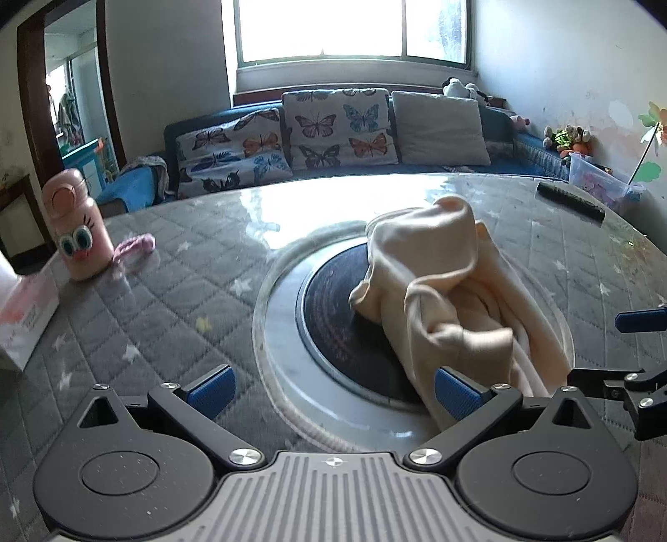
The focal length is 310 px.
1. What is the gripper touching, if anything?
Possibly the cream cloth; contact isn't clear
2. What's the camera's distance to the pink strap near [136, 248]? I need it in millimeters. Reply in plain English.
From the look of it, the pink strap near [136, 248] is 361 millimeters from the camera.
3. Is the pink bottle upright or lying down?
The pink bottle is standing upright.
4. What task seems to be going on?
Handling or folding a cloth
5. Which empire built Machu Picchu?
Machu Picchu was built by the Inca Empire.
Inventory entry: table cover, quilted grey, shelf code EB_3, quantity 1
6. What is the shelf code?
The shelf code is EB_3.
